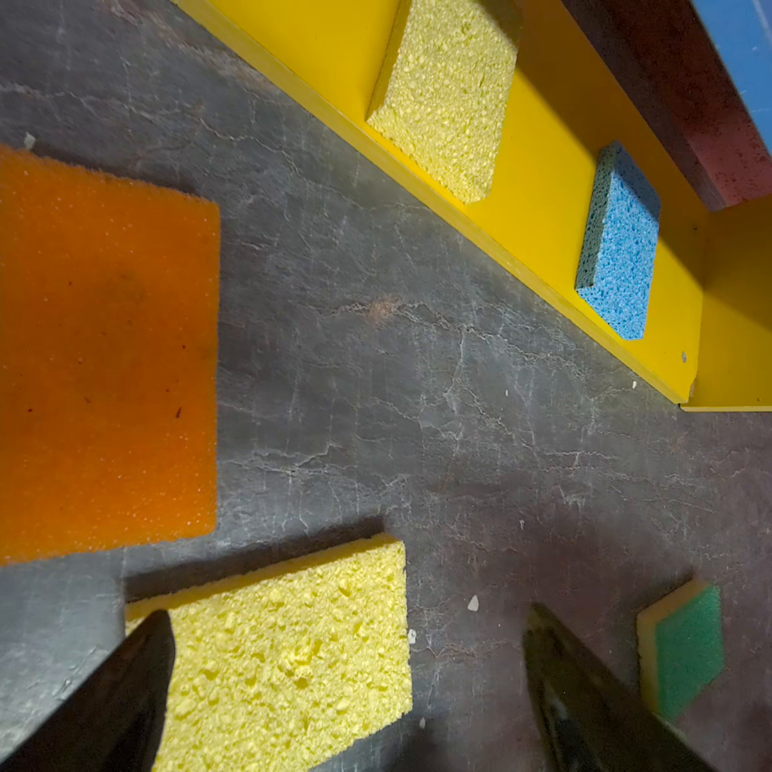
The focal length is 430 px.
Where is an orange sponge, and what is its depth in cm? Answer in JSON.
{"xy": [98, 457], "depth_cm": 13.8}
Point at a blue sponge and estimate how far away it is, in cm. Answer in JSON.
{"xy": [625, 210], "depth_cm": 32.5}
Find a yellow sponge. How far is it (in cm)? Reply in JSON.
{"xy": [450, 65], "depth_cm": 22.6}
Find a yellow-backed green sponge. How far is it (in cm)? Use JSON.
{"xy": [681, 623], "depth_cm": 35.6}
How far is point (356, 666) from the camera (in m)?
0.192
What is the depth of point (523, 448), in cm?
28.7
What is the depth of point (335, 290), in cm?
21.4
